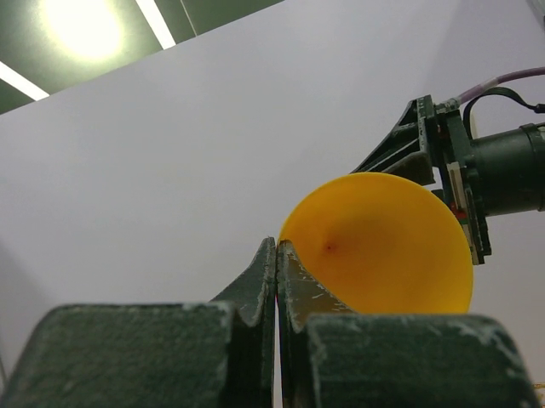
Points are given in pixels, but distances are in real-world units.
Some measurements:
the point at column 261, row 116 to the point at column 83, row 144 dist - 35.7 centimeters
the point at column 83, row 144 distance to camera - 65.7 centimeters
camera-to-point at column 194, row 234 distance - 62.5 centimeters
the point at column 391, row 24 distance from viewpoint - 66.9 centimeters
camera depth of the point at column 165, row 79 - 67.1 centimeters
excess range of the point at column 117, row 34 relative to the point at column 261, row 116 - 56.3 centimeters
